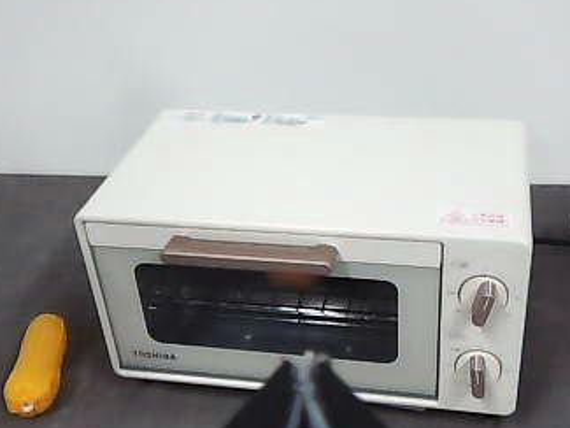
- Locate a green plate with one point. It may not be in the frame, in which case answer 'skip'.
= skip
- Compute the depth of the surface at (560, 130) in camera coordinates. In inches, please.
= 38.8
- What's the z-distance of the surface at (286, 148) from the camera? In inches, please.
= 27.8
